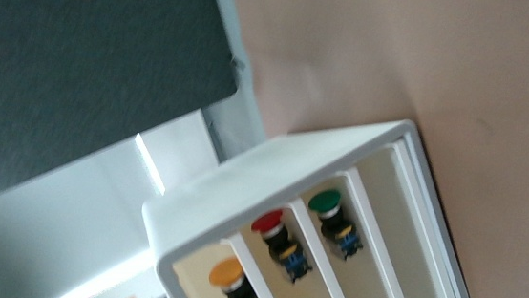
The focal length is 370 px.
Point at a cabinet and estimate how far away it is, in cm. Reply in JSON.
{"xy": [310, 277], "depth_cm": 43.0}
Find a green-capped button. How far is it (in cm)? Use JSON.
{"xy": [336, 217], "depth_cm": 41.5}
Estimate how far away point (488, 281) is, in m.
0.404
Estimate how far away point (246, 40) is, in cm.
67.7
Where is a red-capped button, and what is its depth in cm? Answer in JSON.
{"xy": [280, 239], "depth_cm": 40.4}
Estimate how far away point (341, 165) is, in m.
0.355
